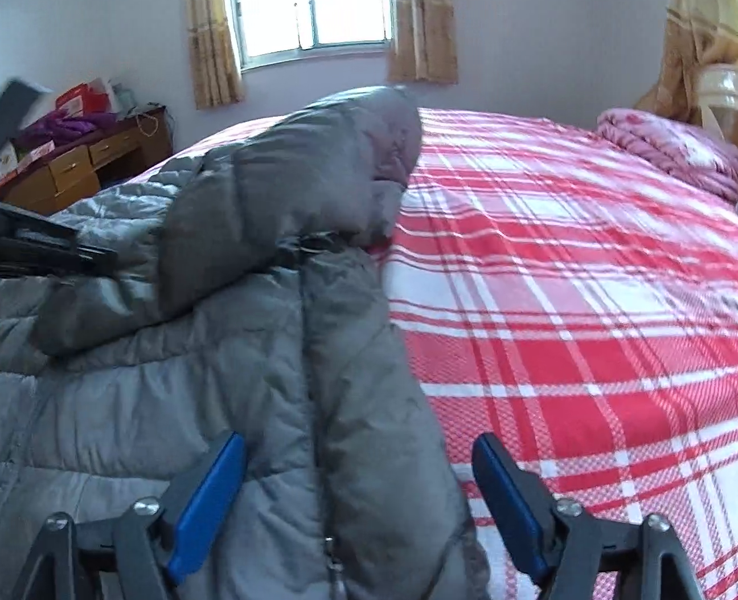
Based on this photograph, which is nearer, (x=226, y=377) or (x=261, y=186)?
(x=226, y=377)

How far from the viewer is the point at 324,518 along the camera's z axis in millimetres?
93

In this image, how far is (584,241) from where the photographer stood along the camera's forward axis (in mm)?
264

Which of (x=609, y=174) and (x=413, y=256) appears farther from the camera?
(x=609, y=174)

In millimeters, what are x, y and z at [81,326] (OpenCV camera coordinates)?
(-164, 9, 150)

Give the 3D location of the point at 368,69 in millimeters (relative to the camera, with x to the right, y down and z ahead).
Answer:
(12, -1389, 1763)

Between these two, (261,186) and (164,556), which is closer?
(164,556)

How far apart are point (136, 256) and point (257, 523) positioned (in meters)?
0.174

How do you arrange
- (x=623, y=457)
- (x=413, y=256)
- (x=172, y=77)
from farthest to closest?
(x=172, y=77) → (x=413, y=256) → (x=623, y=457)

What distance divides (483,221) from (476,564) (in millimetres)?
265

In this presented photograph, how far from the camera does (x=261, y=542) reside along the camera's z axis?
8.7 centimetres

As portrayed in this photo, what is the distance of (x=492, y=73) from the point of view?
1655 mm

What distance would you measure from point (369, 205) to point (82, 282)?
180mm

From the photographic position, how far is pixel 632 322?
175 mm

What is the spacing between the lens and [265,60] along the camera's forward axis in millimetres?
1757

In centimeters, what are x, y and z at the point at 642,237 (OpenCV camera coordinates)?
(28.3, -7.6, 27.7)

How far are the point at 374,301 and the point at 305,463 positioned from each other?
0.071 metres

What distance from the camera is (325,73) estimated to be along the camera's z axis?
177.8cm

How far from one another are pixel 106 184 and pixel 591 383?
2.198 metres

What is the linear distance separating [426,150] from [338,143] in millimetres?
388

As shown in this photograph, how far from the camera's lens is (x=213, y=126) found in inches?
76.30

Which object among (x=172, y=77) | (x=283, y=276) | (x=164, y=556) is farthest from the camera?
(x=172, y=77)

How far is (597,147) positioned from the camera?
2.376 feet
